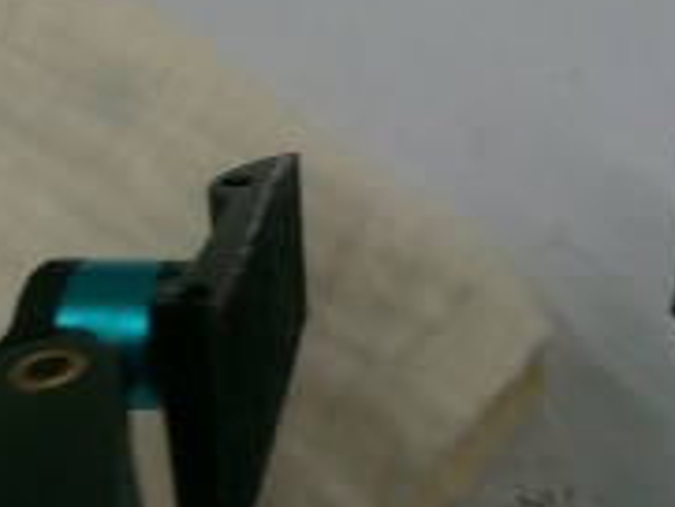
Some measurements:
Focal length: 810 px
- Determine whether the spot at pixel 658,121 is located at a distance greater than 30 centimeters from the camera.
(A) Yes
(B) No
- B
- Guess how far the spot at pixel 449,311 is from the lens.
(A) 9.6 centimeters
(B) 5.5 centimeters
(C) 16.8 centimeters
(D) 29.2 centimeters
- A
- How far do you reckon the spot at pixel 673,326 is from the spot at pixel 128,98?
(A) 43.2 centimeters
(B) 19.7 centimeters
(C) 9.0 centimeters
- C
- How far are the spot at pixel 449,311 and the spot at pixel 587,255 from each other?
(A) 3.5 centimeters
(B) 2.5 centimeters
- A
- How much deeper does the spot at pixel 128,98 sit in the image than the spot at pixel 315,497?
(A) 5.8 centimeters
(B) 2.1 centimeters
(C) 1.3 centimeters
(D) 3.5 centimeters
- D
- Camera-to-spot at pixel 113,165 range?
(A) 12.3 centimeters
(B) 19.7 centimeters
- A
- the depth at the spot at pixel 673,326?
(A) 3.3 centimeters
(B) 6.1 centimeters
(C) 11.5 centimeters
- C
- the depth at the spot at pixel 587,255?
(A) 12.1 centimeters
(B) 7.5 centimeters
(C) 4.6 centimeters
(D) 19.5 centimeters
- A
